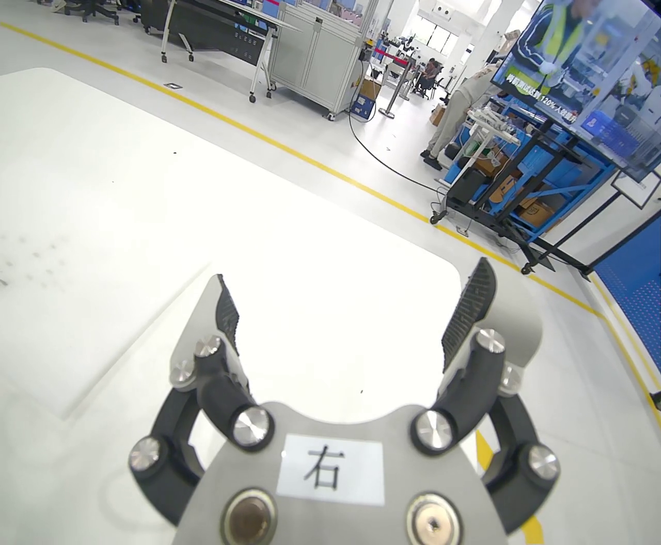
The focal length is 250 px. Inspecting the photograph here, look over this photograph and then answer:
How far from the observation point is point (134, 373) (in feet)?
0.681

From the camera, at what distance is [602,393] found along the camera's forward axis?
1442 mm

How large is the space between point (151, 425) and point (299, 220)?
0.323m

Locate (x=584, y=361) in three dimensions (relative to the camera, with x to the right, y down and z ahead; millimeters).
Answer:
(1679, 718, 1571)

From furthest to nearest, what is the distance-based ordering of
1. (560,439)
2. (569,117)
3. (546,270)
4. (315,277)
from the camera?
(546,270) → (569,117) → (560,439) → (315,277)

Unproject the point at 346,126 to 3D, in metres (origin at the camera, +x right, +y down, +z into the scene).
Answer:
(0.120, -1.605, 3.025)

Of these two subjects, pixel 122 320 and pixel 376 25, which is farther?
pixel 376 25

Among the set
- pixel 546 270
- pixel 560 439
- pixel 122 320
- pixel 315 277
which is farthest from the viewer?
pixel 546 270

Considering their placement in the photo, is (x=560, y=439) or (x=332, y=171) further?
(x=332, y=171)

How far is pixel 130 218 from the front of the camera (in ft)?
1.001

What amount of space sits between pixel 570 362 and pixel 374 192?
72.07 inches

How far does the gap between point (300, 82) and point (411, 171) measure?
1696 mm

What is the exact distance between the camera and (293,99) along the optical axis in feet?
9.764

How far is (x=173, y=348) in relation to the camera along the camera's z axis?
0.762 feet

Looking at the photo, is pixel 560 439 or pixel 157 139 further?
pixel 560 439

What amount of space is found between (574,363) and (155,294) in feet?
7.368

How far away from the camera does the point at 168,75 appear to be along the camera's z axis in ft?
7.118

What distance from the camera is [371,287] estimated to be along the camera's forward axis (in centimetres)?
38.3

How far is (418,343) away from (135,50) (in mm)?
3684

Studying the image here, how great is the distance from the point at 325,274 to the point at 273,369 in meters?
0.153

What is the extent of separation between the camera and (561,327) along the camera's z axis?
1725 mm

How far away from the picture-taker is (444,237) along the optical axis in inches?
79.86

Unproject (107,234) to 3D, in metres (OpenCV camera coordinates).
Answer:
(-0.278, -0.027, 0.279)
